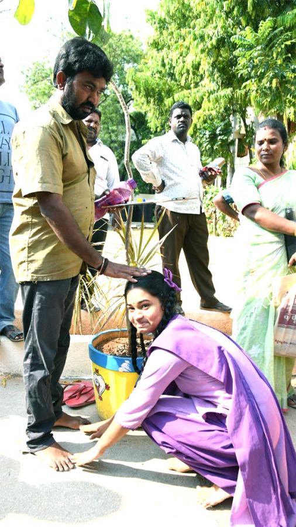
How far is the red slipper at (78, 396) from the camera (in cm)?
303.9
